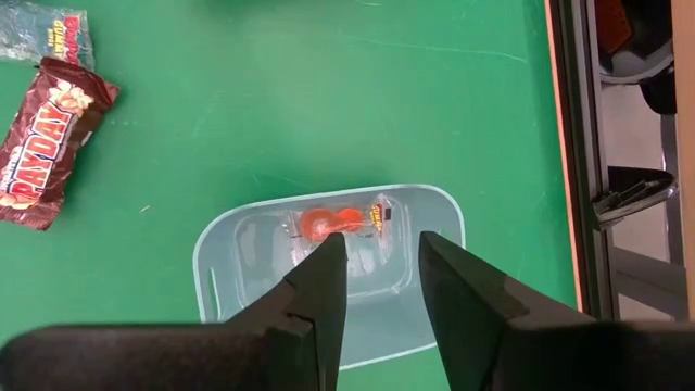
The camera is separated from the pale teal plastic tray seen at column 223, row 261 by 8.6 inches.
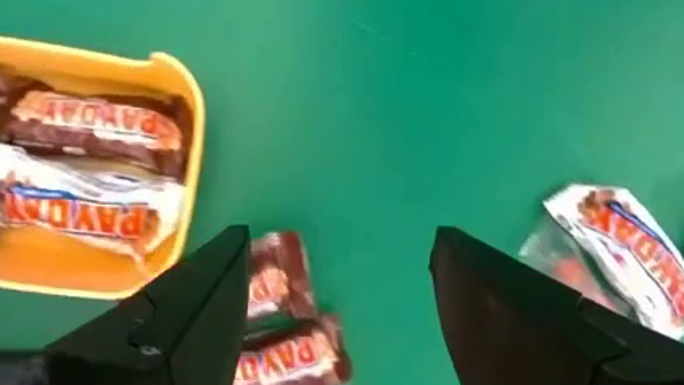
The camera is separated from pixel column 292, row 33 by 11.0 inches.
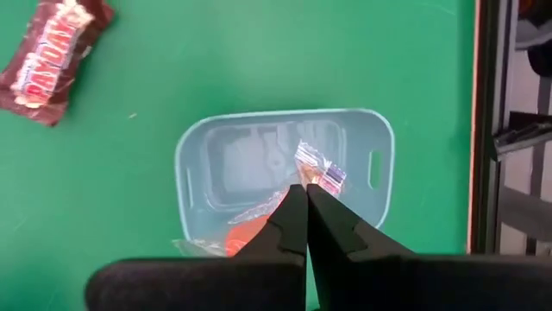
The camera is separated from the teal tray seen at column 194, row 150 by 8.1 inches.
